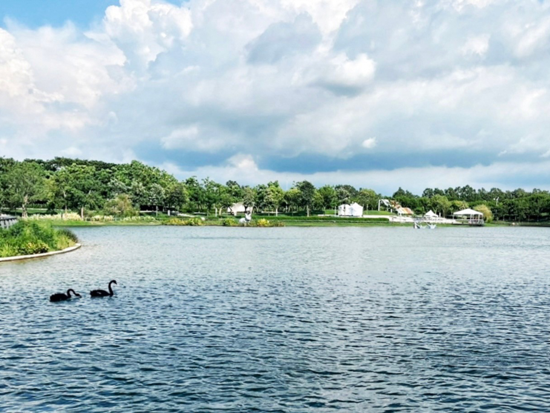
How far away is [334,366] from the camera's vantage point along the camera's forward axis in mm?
15649

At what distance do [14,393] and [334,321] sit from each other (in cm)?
1243

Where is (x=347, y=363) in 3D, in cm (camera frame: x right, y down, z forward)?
(219, 472, 1596)

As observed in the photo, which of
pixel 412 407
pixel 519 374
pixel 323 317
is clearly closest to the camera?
pixel 412 407

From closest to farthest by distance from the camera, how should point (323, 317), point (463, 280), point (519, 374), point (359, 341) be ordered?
point (519, 374) → point (359, 341) → point (323, 317) → point (463, 280)

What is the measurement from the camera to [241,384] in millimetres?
13979

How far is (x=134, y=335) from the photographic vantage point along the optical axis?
61.9ft

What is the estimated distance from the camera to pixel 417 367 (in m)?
15.6

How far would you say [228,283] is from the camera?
106 ft

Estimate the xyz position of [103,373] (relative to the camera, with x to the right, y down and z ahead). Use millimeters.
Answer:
(-4752, 4629, 14615)

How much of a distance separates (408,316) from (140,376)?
497 inches

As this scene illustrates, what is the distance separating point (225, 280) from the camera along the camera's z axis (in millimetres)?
33796

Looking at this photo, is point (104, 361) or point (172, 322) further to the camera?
point (172, 322)

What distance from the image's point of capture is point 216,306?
24.6m

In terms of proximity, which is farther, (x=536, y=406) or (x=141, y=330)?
(x=141, y=330)

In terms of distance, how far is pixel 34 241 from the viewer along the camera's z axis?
4567 cm

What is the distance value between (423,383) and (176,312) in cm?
1210

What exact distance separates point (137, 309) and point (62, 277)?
11832 mm

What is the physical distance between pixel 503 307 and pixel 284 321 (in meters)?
11.3

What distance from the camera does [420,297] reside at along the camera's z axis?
91.9 feet

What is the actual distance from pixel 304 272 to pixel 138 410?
26.8 metres

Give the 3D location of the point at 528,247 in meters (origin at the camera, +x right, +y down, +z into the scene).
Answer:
(33.94, 5.56, 71.05)

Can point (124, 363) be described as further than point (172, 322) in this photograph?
No
